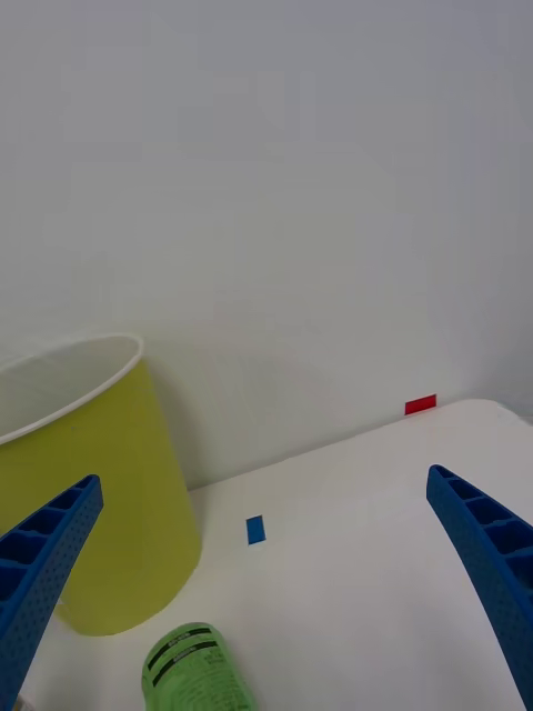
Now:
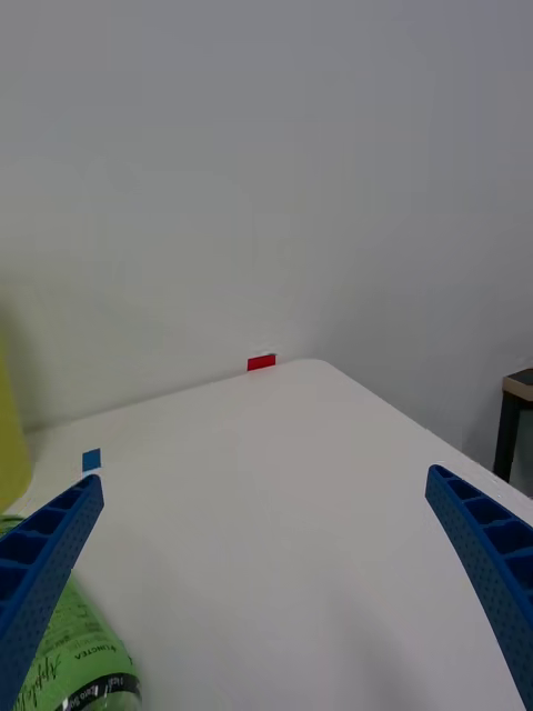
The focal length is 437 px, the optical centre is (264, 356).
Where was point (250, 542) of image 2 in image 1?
[440, 667]
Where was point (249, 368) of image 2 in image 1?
[407, 412]
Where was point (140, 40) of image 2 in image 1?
[273, 97]
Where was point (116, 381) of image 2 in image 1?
[270, 436]
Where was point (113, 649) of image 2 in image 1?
out of view
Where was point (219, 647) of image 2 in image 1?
out of view
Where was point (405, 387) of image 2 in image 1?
out of view
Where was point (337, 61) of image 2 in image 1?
[501, 54]
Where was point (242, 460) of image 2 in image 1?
[415, 543]
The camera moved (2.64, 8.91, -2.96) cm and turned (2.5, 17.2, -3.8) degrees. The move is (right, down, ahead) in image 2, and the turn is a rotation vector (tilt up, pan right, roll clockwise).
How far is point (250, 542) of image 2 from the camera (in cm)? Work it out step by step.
Same point in image 1: (440, 667)
Lens distortion: small
Corrected for the turn = (440, 667) rotated by (-2.5, -17.2, 3.8) degrees = (283, 682)
Shift in y = 682 - 542 = 140 px
Pixels from centre = 682 - 356 = 326 px
Depth = (focal length · move down - pixels from centre · move ahead) / shift = (437 · 8.91 - 326 · (-2.96)) / 140 = (3893.67 - (-964.96)) / 140 = 4858.63 / 140 = 34.7 cm
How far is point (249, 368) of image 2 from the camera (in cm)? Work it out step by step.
Same point in image 1: (407, 412)
Lens distortion: small
Corrected for the turn = (407, 412) rotated by (-2.5, -17.2, 3.8) degrees = (267, 433)
Shift in y = 433 - 368 = 65 px
Pixels from centre = 433 - 356 = 77 px
Depth = (focal length · move down - pixels from centre · move ahead) / shift = (437 · 8.91 - 77 · (-2.96)) / 65 = (3893.67 - (-227.92)) / 65 = 4121.59 / 65 = 63.4 cm
